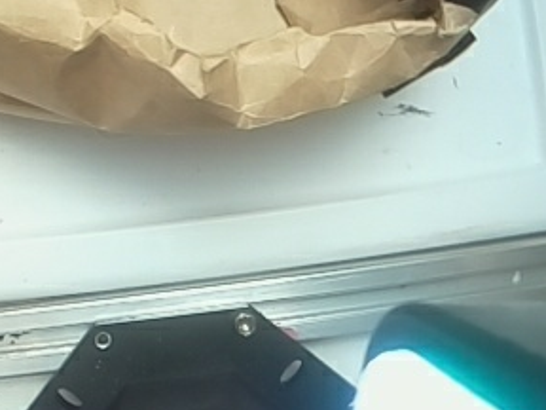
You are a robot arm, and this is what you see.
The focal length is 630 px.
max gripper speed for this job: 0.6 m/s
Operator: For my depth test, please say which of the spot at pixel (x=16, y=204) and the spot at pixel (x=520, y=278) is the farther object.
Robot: Looks like the spot at pixel (x=520, y=278).
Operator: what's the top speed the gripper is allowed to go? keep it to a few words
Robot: 0.6 m/s
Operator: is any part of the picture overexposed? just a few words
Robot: yes, the bottom right
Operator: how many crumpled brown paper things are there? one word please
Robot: one
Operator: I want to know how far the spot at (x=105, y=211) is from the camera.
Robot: Its depth is about 268 mm.
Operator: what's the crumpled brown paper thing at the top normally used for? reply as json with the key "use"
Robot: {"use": "holding or wrapping things"}
